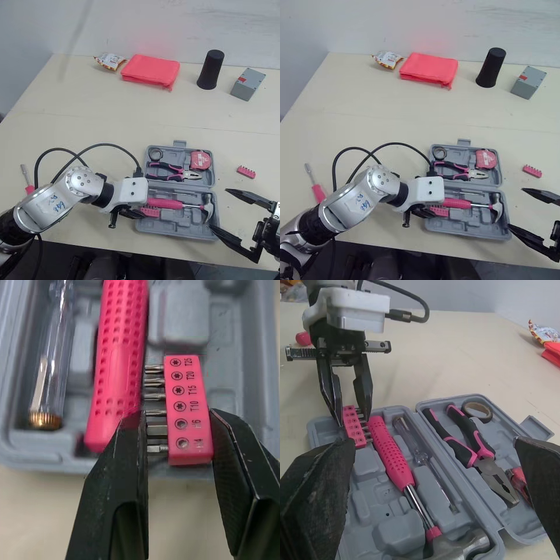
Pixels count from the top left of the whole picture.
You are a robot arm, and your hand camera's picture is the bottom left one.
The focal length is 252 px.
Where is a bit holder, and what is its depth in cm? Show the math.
Pixel: (185, 394)
Endpoints: (166, 410), (207, 408)
Apparent size = sqrt((207 - 166)^2 + (410 - 408)^2) = 41 px
Actual size ≈ 1.5 cm
Depth = focal length * actual size / apparent size = 252 * 1.5 / 41 = 9.2 cm
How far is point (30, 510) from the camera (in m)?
0.105
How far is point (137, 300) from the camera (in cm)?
10.8
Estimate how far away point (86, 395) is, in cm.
11.0
